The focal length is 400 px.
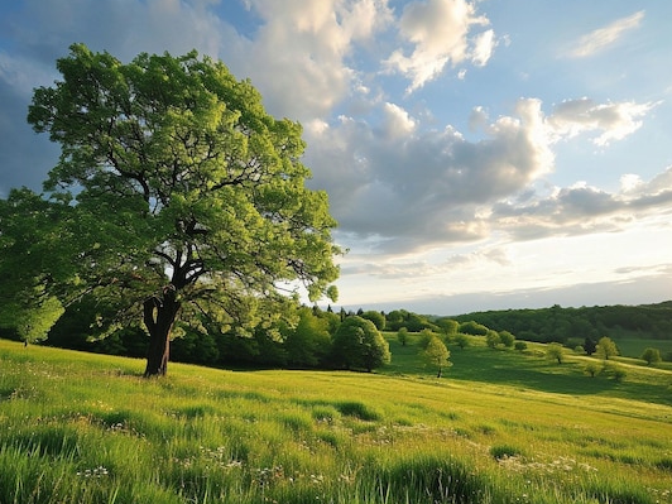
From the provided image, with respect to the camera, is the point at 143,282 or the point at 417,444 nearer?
the point at 417,444

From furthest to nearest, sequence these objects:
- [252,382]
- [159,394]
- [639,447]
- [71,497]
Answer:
1. [252,382]
2. [639,447]
3. [159,394]
4. [71,497]

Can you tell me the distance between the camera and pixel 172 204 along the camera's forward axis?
16135 mm

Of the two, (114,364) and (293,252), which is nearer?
(293,252)

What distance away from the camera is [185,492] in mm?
4196

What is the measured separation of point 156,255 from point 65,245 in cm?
452

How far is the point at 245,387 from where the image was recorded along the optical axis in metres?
21.6

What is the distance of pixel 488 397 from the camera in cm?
4545

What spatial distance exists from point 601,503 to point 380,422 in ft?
29.9

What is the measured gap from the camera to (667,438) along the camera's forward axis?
73.3 ft

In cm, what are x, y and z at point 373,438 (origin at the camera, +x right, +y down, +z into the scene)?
(96, 487, 1045)

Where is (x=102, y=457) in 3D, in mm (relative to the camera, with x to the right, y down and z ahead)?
(-2726, 2404, 4594)

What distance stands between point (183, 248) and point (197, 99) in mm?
6867

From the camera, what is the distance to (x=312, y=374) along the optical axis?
5516 centimetres

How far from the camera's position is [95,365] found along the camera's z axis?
25.8 meters

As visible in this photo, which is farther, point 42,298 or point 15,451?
point 42,298

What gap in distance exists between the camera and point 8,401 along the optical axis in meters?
9.21

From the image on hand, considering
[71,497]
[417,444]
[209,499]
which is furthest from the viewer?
[417,444]

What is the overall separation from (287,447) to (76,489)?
438 cm

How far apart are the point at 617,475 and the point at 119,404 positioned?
39.0 ft

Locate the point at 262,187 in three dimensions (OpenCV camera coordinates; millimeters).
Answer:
(-3497, -3028, 18799)

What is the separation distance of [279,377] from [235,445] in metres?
38.5

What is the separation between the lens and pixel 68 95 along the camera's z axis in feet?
57.5
